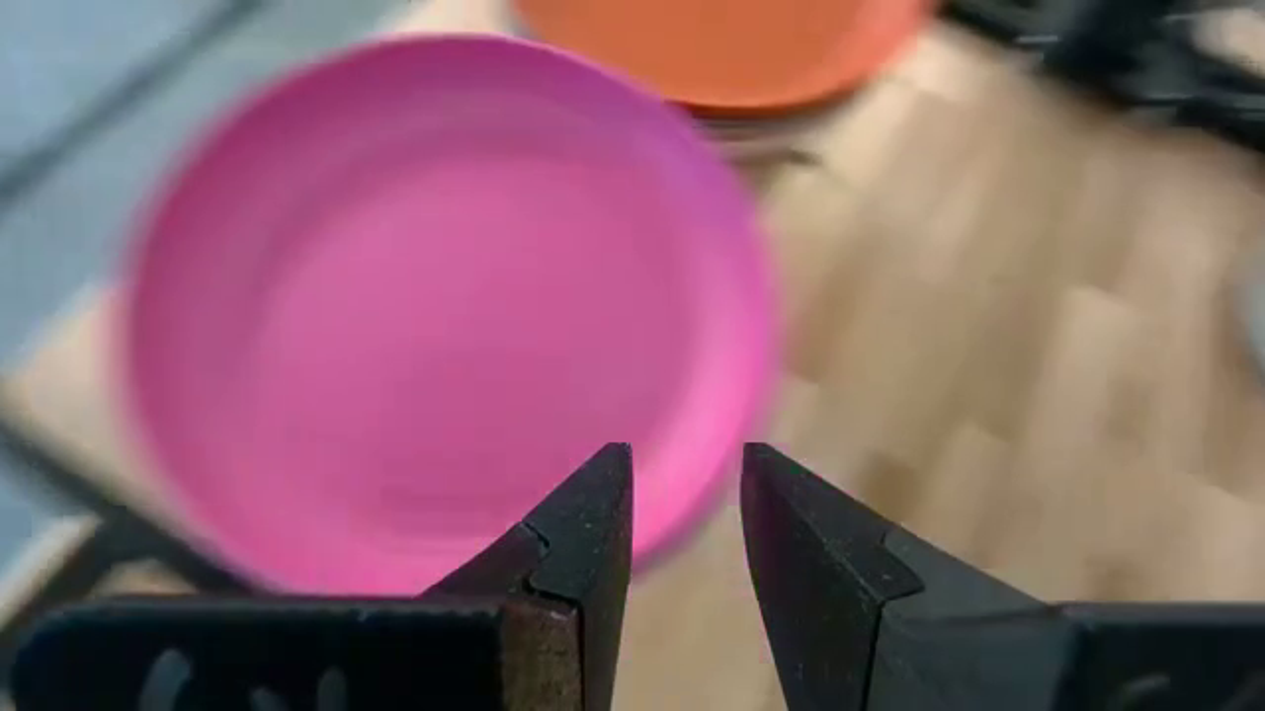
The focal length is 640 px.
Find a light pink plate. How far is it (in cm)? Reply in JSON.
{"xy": [449, 299], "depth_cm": 21.6}
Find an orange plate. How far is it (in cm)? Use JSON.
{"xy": [732, 56], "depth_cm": 26.4}
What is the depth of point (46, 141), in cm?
145.0
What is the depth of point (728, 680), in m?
0.33
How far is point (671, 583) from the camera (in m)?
0.35
